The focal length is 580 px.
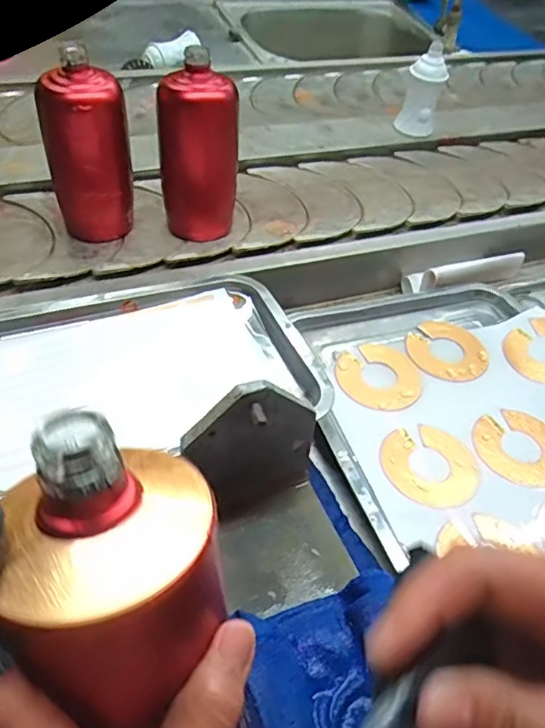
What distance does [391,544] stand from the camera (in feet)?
1.38

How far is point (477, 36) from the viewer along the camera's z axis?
1.32 m

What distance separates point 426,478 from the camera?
481 mm

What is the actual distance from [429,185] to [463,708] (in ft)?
2.38

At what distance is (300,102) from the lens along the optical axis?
0.95 meters

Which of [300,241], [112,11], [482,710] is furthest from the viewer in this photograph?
[112,11]

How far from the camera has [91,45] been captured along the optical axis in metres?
1.11

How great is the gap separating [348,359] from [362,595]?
247 millimetres

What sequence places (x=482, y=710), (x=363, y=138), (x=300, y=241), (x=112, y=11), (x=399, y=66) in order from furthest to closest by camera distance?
(x=112, y=11)
(x=399, y=66)
(x=363, y=138)
(x=300, y=241)
(x=482, y=710)

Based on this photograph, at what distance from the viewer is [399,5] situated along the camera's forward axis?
4.833 ft

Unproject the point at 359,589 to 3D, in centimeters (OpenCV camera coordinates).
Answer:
(5.8, 15.1, 38.5)

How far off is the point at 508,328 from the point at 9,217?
57.2 cm

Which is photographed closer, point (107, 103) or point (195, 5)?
point (107, 103)

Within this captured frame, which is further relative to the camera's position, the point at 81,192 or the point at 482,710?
the point at 81,192

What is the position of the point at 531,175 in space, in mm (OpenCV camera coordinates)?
(382, -277, 847)

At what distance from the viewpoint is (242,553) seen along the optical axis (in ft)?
1.35

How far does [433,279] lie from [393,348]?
0.12 metres

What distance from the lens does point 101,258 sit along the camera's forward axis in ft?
2.03

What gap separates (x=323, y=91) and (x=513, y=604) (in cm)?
99.5

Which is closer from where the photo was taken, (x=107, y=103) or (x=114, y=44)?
(x=107, y=103)

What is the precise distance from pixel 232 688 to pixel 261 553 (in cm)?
22.3

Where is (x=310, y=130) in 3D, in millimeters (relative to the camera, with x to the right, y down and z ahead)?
(55, -343, 844)

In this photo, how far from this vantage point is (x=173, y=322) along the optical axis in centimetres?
52.1
